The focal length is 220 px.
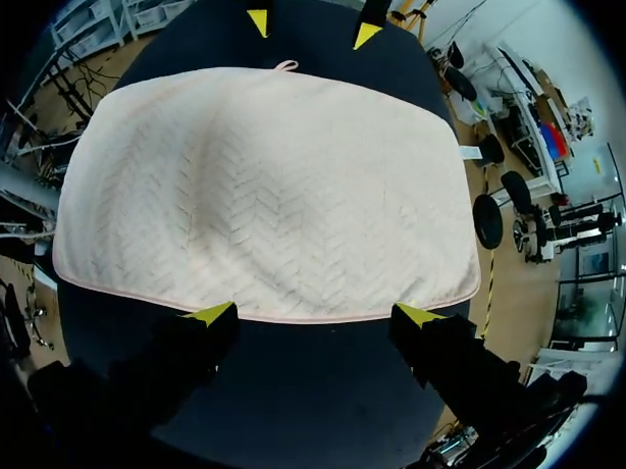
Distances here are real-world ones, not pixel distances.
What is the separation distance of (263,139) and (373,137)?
0.148m

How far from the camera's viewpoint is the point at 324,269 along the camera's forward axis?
0.745ft

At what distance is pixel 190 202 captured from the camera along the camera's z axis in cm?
20.6

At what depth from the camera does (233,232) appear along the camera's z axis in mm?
213

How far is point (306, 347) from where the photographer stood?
0.217 meters

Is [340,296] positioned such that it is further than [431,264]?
No

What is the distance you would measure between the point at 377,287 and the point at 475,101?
82.56 inches

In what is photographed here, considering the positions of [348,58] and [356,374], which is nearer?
[356,374]

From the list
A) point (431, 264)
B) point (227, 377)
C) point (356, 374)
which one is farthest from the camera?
point (431, 264)

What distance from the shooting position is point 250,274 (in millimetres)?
210

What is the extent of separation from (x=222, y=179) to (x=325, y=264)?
146 millimetres

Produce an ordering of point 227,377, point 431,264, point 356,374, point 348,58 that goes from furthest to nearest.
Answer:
point 348,58 → point 431,264 → point 356,374 → point 227,377

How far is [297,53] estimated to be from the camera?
279 millimetres

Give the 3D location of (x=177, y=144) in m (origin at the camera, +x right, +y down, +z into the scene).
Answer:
(-0.166, -0.110, 0.209)

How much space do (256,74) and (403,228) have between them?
300 mm

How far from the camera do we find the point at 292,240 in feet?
0.737

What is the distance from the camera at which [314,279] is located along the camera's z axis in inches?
8.79

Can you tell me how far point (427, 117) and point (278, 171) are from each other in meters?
0.288

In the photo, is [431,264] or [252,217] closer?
[252,217]

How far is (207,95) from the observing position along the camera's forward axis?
0.224 meters

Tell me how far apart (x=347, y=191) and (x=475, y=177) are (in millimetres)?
1758

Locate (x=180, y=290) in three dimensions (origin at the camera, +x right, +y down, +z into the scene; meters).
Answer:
(-0.139, 0.058, 0.190)

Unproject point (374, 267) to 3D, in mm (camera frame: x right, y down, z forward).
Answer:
(71, 38, 240)
